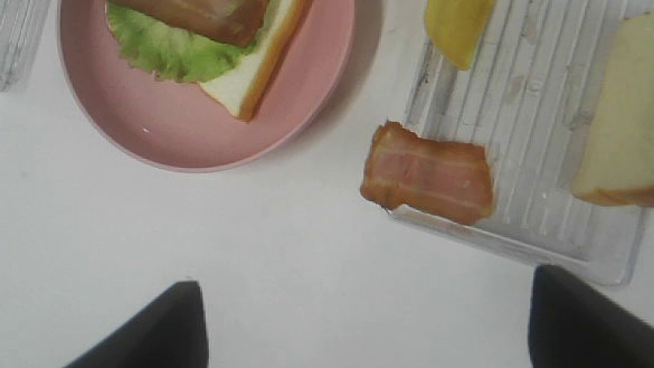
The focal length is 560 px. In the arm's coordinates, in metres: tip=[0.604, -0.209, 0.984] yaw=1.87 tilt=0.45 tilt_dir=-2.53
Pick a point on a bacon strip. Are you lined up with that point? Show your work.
Bacon strip: at (438, 177)
Going straight down, the gripper lands at: (404, 240)
Error right in the picture ≈ 0.022 m
Error up in the picture ≈ 0.039 m
Picture right, in the arm's axes = (cos(yaw), sin(yaw)) = (cos(1.87), sin(1.87)) = (-0.295, 0.956)
Picture up, in the arm's axes = (-sin(yaw), cos(yaw)) = (-0.956, -0.295)
Move = error right · picture right + error up · picture up = 0.022 · (-0.295, 0.956) + 0.039 · (-0.956, -0.295) = (-0.044, 0.010) m
New position = tip + move = (0.604, -0.209) + (-0.044, 0.010) = (0.560, -0.199) m
Distance to move = √((-0.044)² + 0.010²) = 0.045 m
Lined up (within 0.02 m)? 0.045 ≥ 0.02, so no
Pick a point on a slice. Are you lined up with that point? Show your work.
Slice: at (650, 154)
Going straight down, the gripper lands at: (404, 240)
Error right in the picture ≈ 0.111 m
Error up in the picture ≈ 0.044 m
Picture right, in the arm's axes = (cos(yaw), sin(yaw)) = (cos(1.87), sin(1.87)) = (-0.295, 0.956)
Picture up, in the arm's axes = (-sin(yaw), cos(yaw)) = (-0.956, -0.295)
Move = error right · picture right + error up · picture up = 0.111 · (-0.295, 0.956) + 0.044 · (-0.956, -0.295) = (-0.075, 0.093) m
New position = tip + move = (0.604, -0.209) + (-0.075, 0.093) = (0.529, -0.116) m
Distance to move = √((-0.075)² + 0.093²) = 0.119 m
Lined up (within 0.02 m)? 0.119 ≥ 0.02, so no
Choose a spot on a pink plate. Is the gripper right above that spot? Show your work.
Pink plate: at (164, 123)
Going straight down, the gripper lands at: (404, 240)
Error right in the picture ≈ -0.162 m
Error up in the picture ≈ 0.077 m
Picture right, in the arm's axes = (cos(yaw), sin(yaw)) = (cos(1.87), sin(1.87)) = (-0.295, 0.956)
Picture up, in the arm's axes = (-sin(yaw), cos(yaw)) = (-0.956, -0.295)
Move = error right · picture right + error up · picture up = -0.162 · (-0.295, 0.956) + 0.077 · (-0.956, -0.295) = (-0.026, -0.178) m
New position = tip + move = (0.604, -0.209) + (-0.026, -0.178) = (0.578, -0.387) m
Distance to move = √((-0.026)² + (-0.178)²) = 0.180 m
Lined up (within 0.02 m)? 0.180 ≥ 0.02, so no
